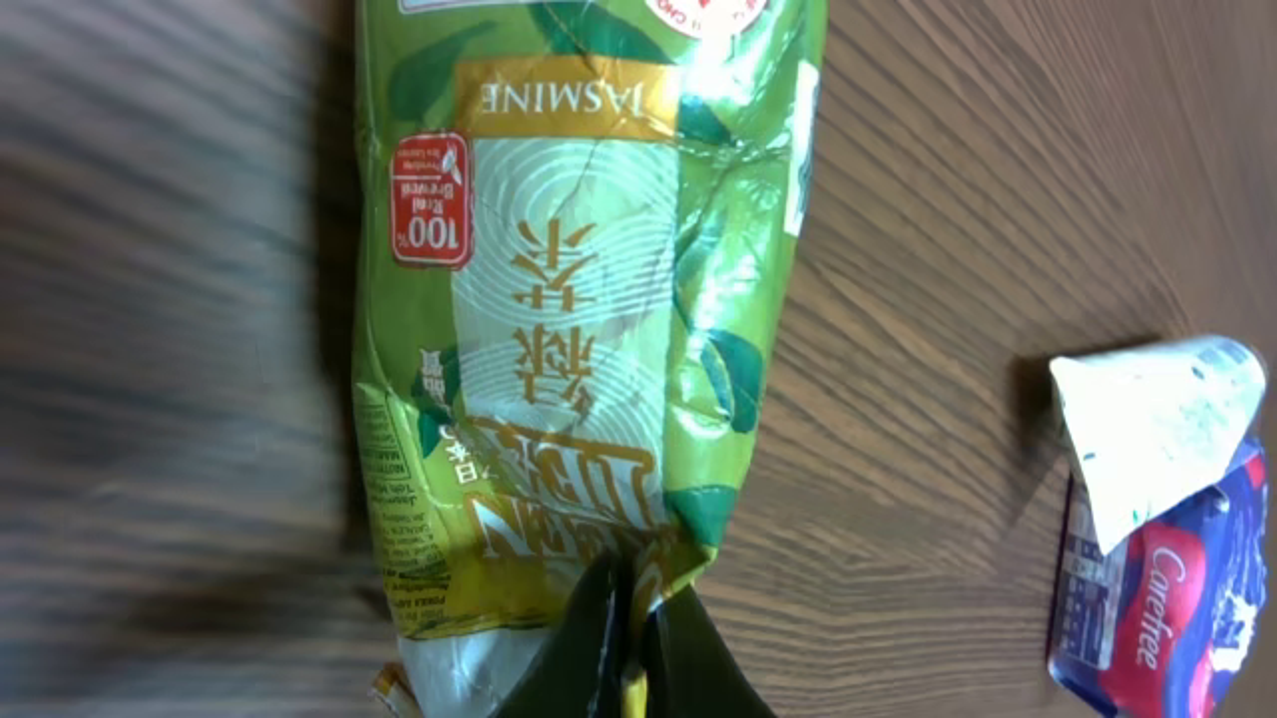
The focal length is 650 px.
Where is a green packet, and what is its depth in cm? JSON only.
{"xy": [587, 128], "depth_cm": 7.6}
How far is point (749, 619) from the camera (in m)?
0.17
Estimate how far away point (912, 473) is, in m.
0.22
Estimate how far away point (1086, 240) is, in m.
0.30
